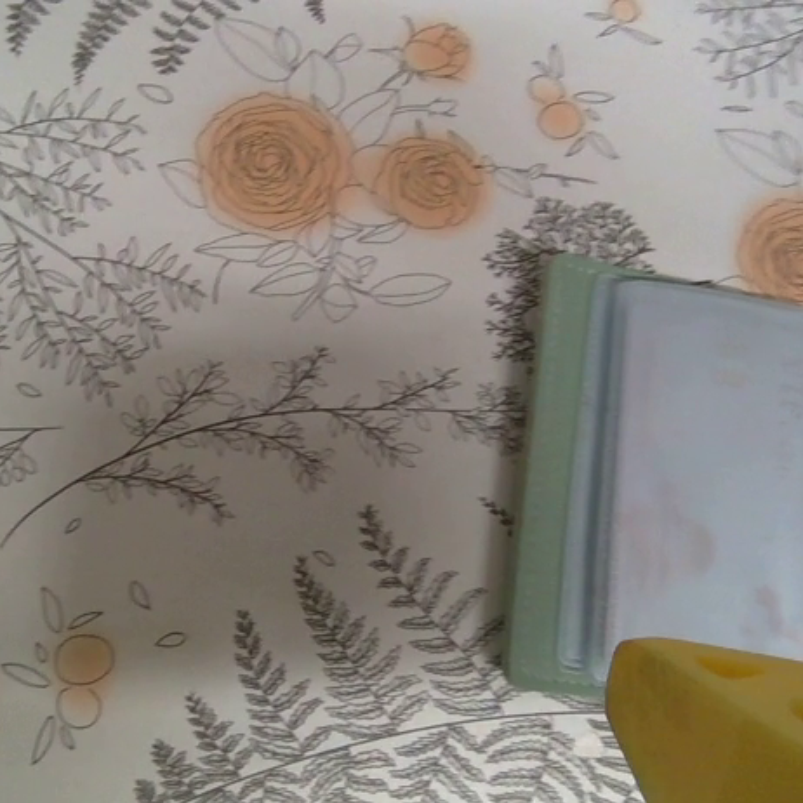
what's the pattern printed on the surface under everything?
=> Flowers, ferns and leafy branches
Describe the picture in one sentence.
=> A green holder with clear plastic sleeves lies on a pale surface printed with orange flowers and grey leaves, with a yellow gripper part at the lower right.
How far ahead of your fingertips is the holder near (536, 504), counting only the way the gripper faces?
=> 0.065 metres.
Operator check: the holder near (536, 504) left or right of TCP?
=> Right.
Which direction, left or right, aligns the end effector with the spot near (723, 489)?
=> Right.
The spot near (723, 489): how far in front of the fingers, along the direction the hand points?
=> 0.067 metres.
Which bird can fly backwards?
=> Hummingbird
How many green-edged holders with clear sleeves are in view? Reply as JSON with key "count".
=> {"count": 1}
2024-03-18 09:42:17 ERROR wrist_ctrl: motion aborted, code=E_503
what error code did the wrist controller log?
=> E_503
